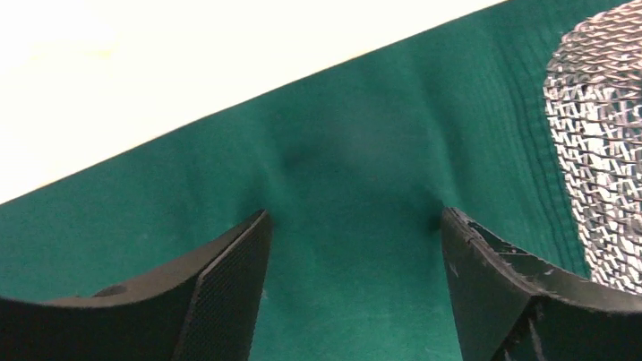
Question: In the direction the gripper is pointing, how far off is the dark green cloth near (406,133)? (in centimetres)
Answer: around 2.5 centimetres

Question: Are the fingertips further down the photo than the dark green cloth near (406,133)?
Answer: yes

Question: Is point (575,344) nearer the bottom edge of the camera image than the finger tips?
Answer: yes

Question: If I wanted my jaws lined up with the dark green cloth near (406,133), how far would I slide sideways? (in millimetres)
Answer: 19 millimetres to the right

